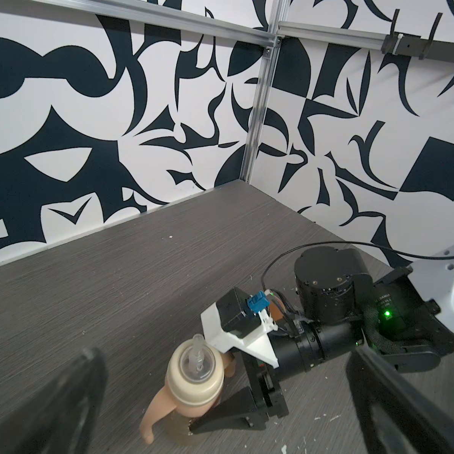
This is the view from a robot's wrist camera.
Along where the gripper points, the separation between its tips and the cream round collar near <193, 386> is 0.09 metres.
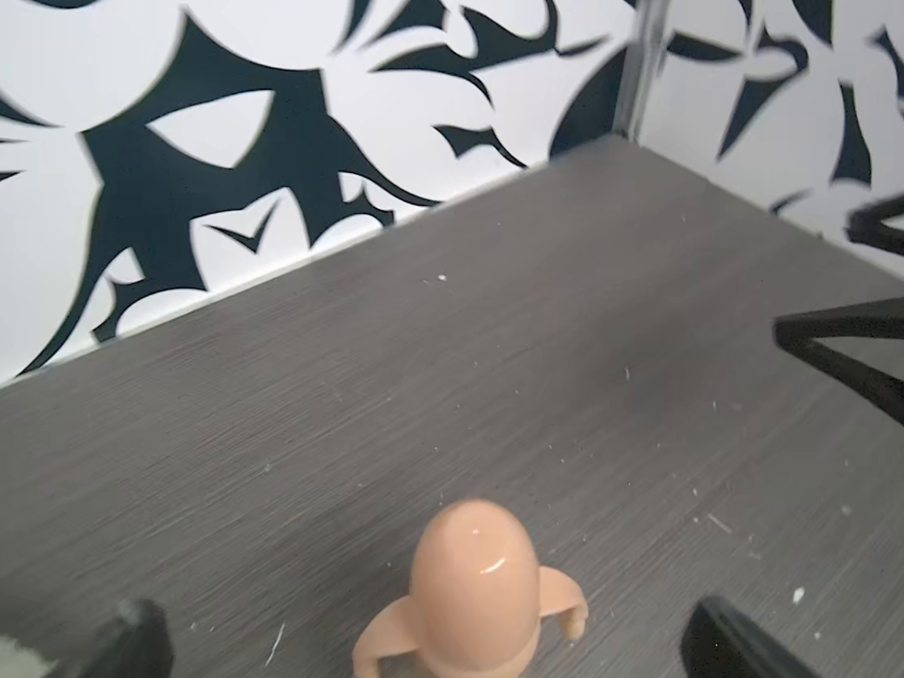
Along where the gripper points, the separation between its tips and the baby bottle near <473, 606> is 0.09 metres.
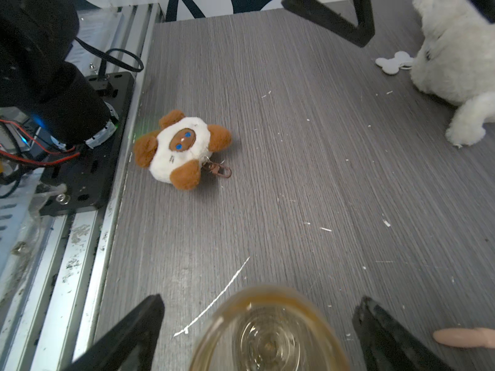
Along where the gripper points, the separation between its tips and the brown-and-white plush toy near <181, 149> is 0.13 metres.
